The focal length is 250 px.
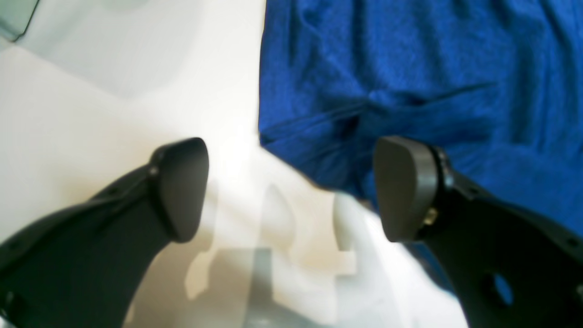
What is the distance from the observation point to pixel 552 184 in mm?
135

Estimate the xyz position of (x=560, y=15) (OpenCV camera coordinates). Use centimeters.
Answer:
(16.9, -9.6, 15.3)

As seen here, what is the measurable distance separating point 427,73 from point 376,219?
0.101 metres

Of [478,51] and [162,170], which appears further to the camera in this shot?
[478,51]

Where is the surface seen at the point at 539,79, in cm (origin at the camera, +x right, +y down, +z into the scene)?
(14.7, -5.3, 14.7)

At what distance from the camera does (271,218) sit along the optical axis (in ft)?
0.511

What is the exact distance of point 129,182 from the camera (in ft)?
0.239

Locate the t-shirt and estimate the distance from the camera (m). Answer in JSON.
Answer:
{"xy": [410, 82], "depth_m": 0.162}

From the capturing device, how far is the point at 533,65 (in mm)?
150

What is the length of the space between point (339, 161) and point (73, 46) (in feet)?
0.792

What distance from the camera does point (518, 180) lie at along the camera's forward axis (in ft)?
0.457

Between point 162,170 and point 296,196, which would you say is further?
point 296,196

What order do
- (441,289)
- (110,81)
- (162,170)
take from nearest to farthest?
(162,170) < (441,289) < (110,81)

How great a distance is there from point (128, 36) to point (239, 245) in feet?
0.628

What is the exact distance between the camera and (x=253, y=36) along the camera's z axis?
18.5 cm

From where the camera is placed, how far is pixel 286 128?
0.542 feet

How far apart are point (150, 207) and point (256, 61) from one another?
139mm

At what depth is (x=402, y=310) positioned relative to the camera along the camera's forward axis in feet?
0.450
